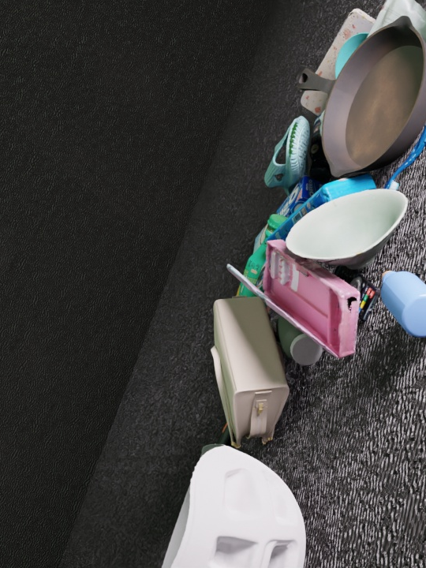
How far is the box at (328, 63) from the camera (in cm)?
136.9
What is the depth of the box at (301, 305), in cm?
97.4
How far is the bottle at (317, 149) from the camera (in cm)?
135.0
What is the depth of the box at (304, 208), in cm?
114.9
